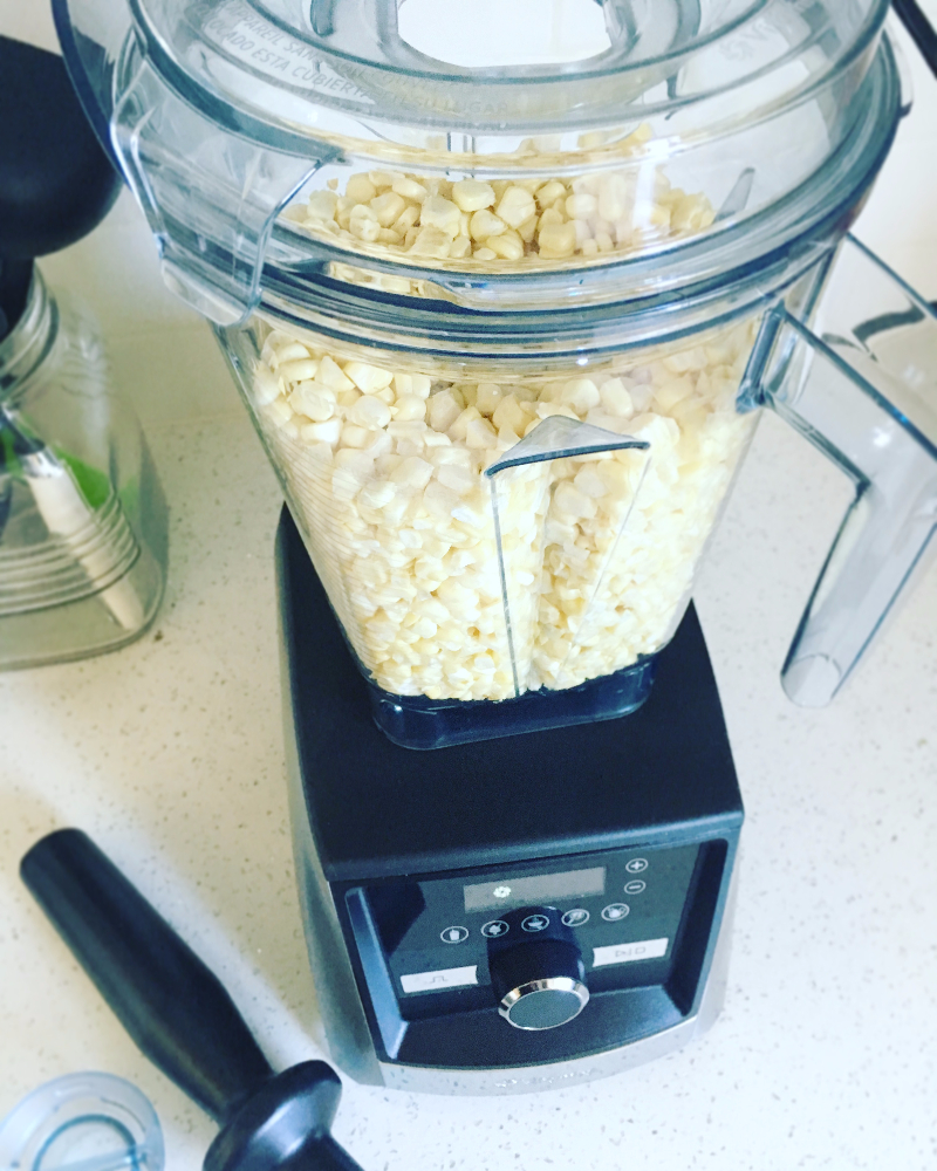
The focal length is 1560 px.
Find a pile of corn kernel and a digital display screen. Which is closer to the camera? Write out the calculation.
Pile of corn kernel: at (551, 514), depth ≈ 59.2 cm
Digital display screen: at (534, 890), depth ≈ 66.3 cm
Depths: 59.2 < 66.3
Answer: pile of corn kernel
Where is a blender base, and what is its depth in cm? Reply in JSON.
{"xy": [503, 835], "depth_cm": 64.6}
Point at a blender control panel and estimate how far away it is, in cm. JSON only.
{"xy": [558, 890], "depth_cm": 66.5}
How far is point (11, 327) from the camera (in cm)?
77.6
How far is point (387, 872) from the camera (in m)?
0.64
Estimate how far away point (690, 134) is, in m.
0.53
